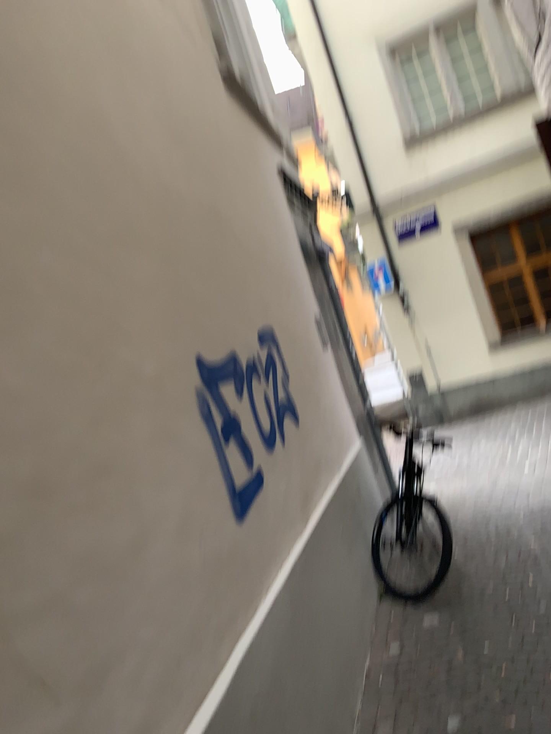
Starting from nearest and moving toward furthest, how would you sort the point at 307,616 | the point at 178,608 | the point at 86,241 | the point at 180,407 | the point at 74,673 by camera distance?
the point at 74,673
the point at 178,608
the point at 86,241
the point at 180,407
the point at 307,616

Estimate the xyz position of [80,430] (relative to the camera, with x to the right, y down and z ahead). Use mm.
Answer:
(-439, 146, 1378)

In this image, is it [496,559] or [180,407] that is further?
[496,559]

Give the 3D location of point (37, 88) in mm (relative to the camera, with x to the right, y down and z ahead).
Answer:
(-639, -738, 1642)

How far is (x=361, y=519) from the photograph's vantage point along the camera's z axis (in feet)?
13.7

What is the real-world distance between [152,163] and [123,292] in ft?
2.56

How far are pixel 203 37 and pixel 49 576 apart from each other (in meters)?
3.96

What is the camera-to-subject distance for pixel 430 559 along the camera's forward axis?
4188 millimetres

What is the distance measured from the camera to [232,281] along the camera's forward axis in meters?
3.02

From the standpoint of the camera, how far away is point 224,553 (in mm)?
1924

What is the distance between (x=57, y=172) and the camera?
1.62 metres

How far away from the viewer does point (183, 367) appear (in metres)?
2.07

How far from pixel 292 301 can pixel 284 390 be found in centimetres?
102

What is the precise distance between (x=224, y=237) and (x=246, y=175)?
115 centimetres

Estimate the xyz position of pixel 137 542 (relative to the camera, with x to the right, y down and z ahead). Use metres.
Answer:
(-0.33, 0.42, 1.46)

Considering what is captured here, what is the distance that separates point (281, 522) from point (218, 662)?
99 cm

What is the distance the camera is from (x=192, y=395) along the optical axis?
2074 millimetres

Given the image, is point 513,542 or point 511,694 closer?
point 511,694

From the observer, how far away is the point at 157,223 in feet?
7.29

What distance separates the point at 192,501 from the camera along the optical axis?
1814 millimetres

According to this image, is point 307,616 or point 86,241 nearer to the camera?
point 86,241

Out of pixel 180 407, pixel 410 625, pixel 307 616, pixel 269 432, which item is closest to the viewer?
pixel 180 407

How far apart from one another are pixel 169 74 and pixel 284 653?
2583 millimetres
